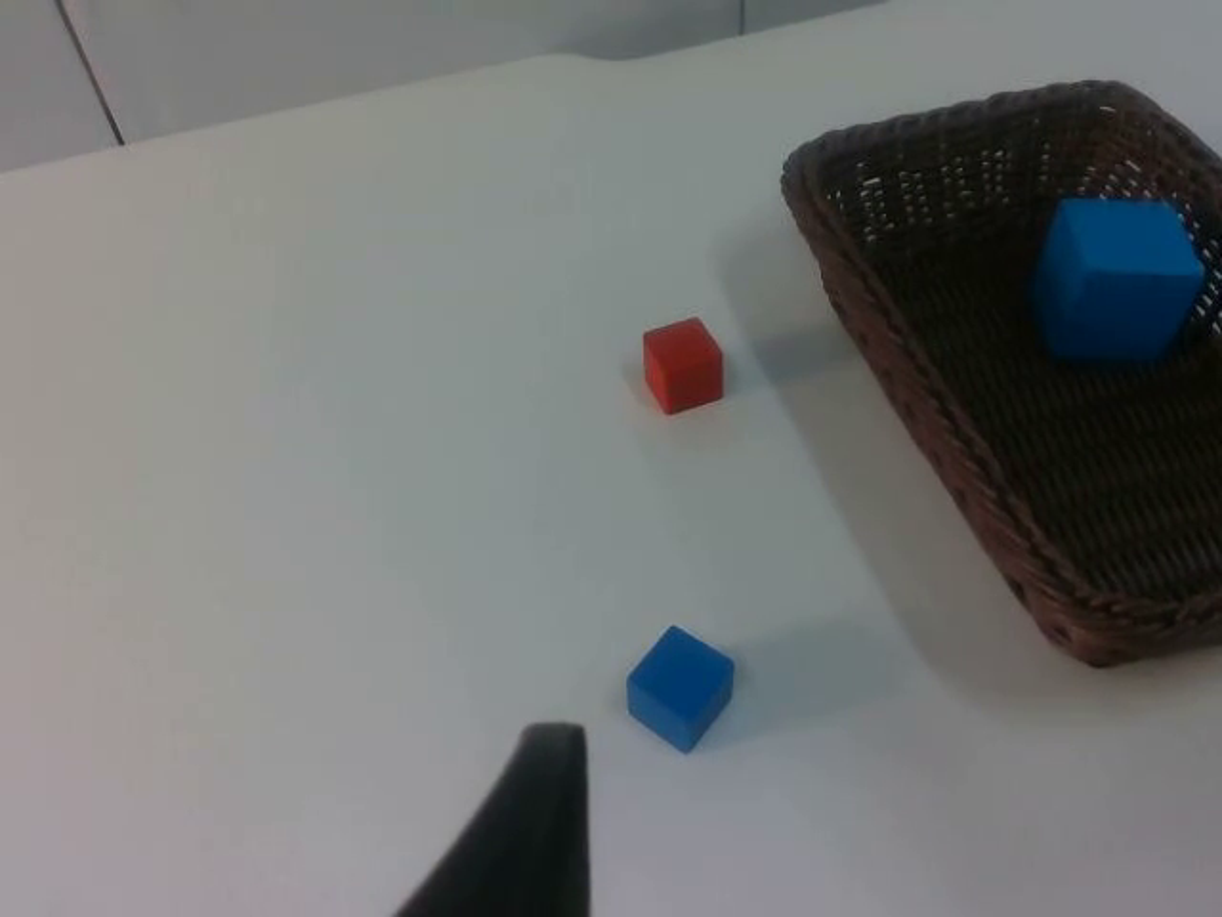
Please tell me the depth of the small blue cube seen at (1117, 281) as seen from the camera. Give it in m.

Around 0.488 meters.

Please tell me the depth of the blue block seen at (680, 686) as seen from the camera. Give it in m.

Around 0.418 meters.

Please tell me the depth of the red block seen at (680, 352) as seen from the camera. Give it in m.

Around 0.525 meters.

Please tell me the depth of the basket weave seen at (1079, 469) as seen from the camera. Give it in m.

Around 0.494 meters.

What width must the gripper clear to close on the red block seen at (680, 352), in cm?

3.6 centimeters

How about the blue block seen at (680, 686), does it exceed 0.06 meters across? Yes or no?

No

